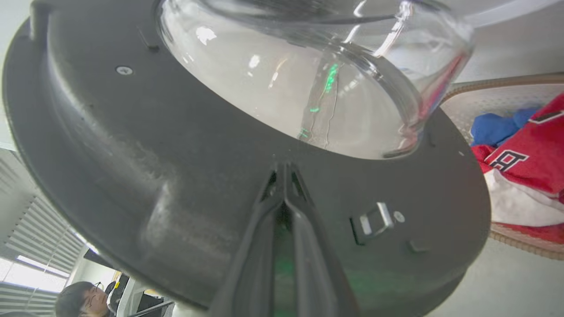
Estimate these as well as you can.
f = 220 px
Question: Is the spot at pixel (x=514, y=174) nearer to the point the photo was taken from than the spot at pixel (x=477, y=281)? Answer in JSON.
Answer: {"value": true}

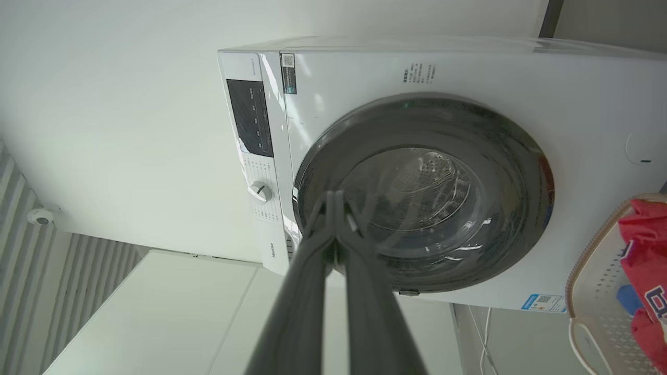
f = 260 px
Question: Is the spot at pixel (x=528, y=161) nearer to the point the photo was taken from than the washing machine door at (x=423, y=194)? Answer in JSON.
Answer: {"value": true}

